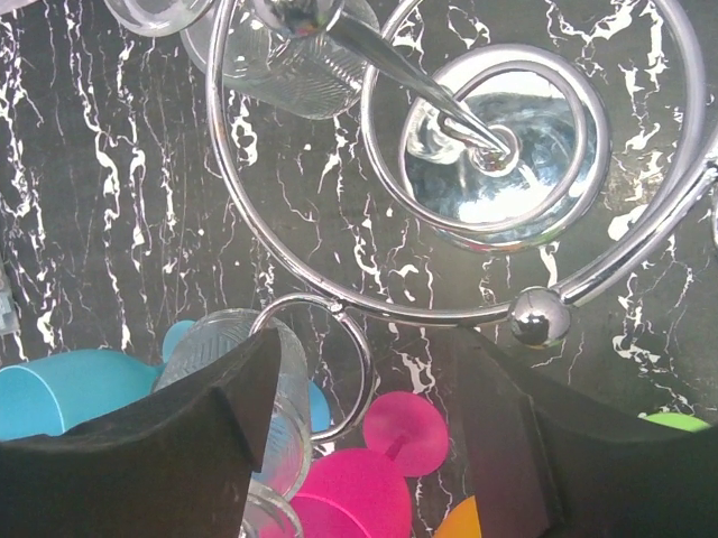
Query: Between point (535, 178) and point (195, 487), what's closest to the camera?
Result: point (195, 487)
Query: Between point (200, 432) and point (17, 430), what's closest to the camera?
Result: point (200, 432)
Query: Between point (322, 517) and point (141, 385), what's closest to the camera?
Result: point (322, 517)
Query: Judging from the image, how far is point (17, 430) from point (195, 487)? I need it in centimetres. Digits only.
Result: 37.2
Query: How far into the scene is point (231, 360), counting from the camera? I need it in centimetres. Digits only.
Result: 11.3
